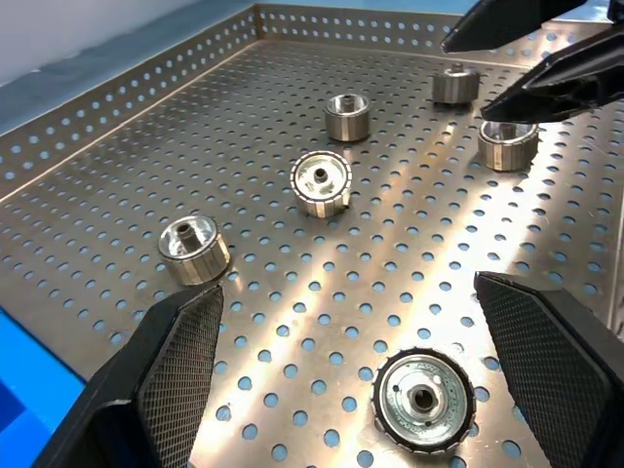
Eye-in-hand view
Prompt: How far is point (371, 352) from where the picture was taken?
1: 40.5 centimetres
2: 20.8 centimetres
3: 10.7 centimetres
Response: 2

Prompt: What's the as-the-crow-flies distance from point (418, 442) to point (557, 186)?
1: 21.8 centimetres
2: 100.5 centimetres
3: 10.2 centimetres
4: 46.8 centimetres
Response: 1

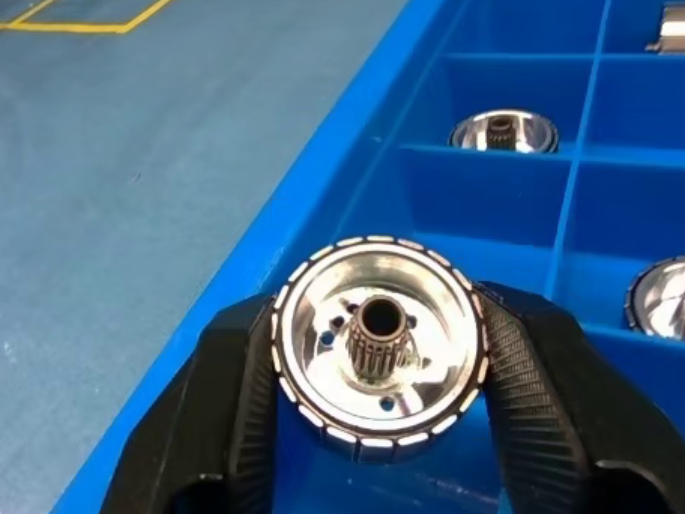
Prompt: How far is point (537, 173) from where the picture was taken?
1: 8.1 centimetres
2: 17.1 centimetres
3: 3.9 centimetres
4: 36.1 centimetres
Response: 2

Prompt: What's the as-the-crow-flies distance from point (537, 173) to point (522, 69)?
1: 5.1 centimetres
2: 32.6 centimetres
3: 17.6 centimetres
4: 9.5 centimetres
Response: 1

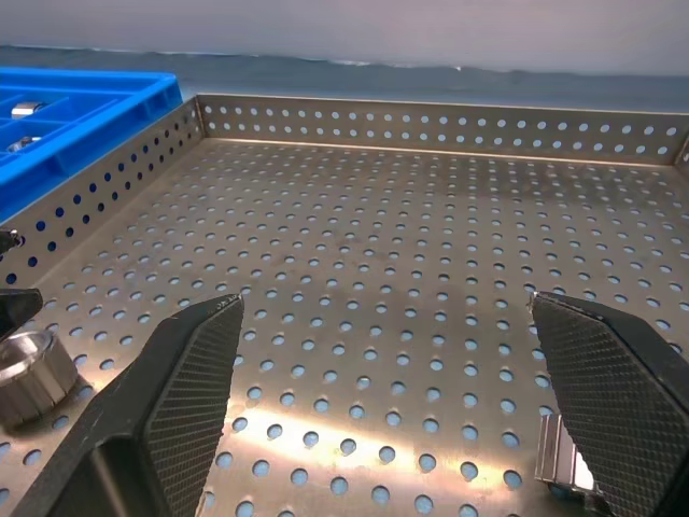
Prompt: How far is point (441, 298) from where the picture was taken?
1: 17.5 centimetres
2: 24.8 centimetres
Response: 2

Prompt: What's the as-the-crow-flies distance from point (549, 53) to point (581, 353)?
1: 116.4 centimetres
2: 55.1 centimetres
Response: 2

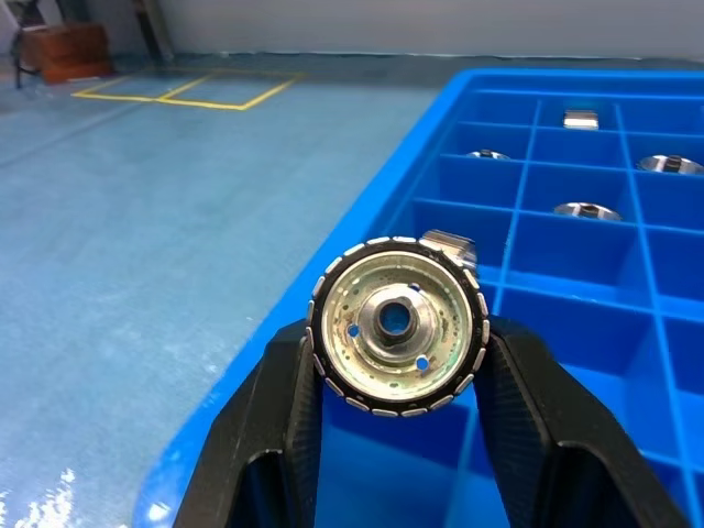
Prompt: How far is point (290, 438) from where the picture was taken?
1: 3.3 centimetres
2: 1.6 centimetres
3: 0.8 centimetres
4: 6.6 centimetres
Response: 4

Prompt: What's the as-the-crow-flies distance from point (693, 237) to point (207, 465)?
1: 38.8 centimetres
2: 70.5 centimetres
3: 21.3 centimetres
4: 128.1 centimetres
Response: 3

